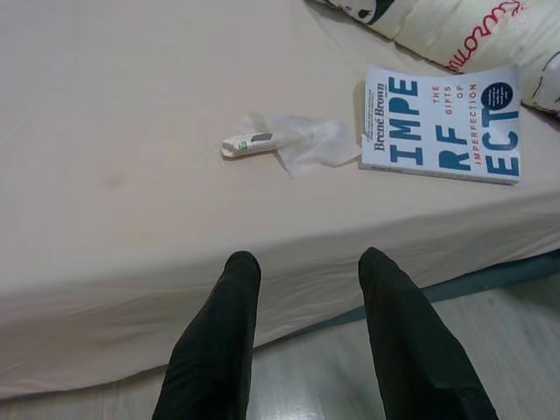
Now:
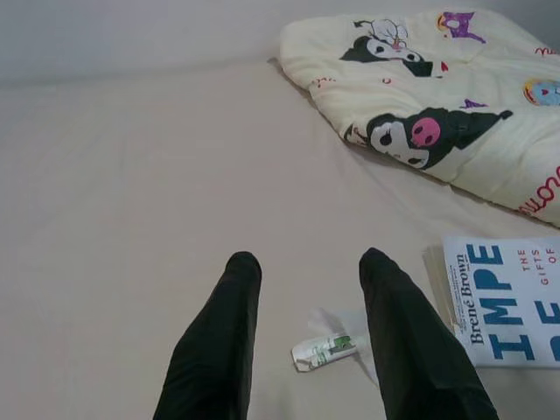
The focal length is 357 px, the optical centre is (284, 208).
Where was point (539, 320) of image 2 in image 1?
[435, 138]
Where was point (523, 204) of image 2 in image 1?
[452, 57]
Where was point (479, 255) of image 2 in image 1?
[398, 87]
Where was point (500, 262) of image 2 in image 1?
[415, 94]
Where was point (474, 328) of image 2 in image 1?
[379, 139]
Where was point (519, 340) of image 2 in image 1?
[414, 151]
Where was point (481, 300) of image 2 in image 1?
[391, 120]
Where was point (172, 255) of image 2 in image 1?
[125, 71]
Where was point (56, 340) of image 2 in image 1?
[14, 123]
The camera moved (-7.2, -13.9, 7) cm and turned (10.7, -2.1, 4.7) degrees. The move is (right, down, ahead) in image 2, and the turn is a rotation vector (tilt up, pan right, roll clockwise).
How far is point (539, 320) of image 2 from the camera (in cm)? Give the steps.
In image 1: (435, 138)
Lens distortion: small
Corrected for the turn = (435, 138) rotated by (-10.7, 2.1, -4.7) degrees = (444, 192)
Disparity in y = 192 − 320 = -128 px
Pixels from centre = 192 − 208 = -16 px
Depth = (focal length × move down − pixels from centre × move ahead) ÷ disparity = (357 × (-13.9) − (-16) × 7) ÷ (-128) = (-4962.3 − (-112)) ÷ (-128) = -4850.3 ÷ (-128) = 37.9 cm
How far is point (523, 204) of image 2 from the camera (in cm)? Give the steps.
In image 1: (452, 57)
Lens distortion: small
Corrected for the turn = (452, 57) rotated by (-10.7, 2.1, -4.7) degrees = (447, 116)
Disparity in y = 116 − 204 = -88 px
Pixels from centre = 116 − 208 = -92 px
Depth = (focal length × move down − pixels from centre × move ahead) ÷ disparity = (357 × (-13.9) − (-92) × 7) ÷ (-88) = (-4962.3 − (-644)) ÷ (-88) = -4318.3 ÷ (-88) = 49.1 cm
